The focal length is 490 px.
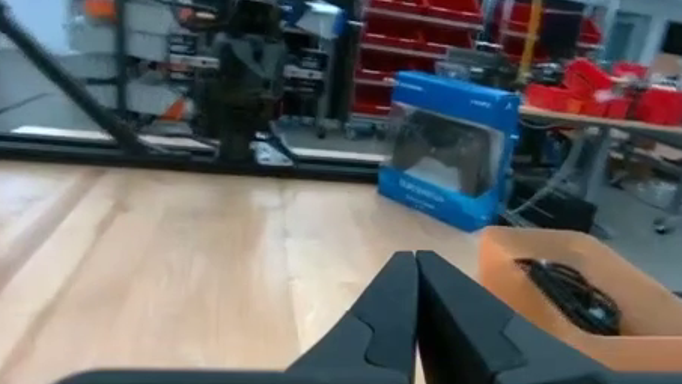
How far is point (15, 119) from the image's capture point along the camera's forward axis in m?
3.681

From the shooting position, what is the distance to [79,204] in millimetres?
572

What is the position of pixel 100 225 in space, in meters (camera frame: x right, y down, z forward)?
(-0.256, 0.035, 0.530)

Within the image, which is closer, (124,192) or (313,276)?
(313,276)

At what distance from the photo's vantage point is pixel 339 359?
0.061 meters

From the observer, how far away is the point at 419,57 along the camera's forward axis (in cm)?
446.1

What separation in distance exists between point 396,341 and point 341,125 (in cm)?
453.8

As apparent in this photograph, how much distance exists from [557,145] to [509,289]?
398.5 centimetres

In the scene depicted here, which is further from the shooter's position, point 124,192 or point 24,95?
point 24,95

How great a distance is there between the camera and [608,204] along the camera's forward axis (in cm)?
369.0

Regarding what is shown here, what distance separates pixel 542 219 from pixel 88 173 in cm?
284.0

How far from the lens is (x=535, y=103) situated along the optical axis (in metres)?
2.724

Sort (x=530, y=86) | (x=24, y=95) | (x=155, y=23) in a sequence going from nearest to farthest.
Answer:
(x=155, y=23) < (x=530, y=86) < (x=24, y=95)

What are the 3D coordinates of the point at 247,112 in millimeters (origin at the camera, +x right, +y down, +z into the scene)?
(-135, -116, 716)

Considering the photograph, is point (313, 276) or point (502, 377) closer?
point (502, 377)

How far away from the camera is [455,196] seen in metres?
0.645

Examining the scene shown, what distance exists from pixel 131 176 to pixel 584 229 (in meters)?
2.875

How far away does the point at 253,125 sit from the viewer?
728 mm

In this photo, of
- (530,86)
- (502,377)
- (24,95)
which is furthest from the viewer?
(24,95)

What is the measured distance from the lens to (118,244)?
496mm

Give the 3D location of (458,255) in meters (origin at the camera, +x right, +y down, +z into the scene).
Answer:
(0.139, 0.074, 0.570)

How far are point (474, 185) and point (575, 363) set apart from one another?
593 millimetres

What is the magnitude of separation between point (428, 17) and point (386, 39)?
443 millimetres
